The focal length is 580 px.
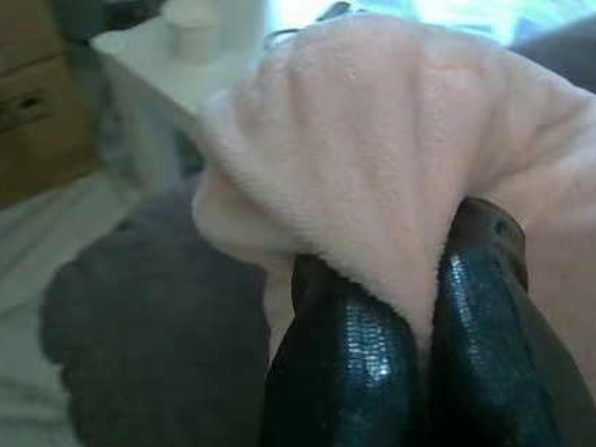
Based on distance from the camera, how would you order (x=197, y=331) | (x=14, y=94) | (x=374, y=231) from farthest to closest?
(x=14, y=94), (x=197, y=331), (x=374, y=231)

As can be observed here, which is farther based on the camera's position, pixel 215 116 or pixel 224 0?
pixel 224 0

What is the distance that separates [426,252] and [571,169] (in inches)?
2.38

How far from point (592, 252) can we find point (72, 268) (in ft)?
0.890

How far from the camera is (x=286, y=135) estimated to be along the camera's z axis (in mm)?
75

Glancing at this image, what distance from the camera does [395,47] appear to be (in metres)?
0.084

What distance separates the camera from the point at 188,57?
0.729 metres

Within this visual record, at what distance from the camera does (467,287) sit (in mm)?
62

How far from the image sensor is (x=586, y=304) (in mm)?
93

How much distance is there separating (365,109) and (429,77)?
0.018 metres

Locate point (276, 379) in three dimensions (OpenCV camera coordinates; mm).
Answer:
(-2, 16, 62)

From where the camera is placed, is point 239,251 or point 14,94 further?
point 14,94

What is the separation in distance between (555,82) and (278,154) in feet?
0.244

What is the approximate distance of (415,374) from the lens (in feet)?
0.193

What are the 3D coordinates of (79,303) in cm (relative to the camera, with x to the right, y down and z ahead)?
(-10.6, 3.9, 29.4)

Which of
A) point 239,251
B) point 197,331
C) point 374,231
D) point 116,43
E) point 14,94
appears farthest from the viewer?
point 14,94

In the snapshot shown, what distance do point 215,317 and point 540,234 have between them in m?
0.187

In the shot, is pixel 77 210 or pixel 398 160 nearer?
pixel 398 160

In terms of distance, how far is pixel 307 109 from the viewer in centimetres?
7.6

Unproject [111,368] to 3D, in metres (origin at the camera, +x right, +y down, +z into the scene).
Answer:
(-0.084, 0.066, 0.273)

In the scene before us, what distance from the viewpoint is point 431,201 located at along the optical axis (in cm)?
7.1

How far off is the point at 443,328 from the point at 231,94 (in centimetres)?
4.5

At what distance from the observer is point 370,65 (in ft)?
0.264
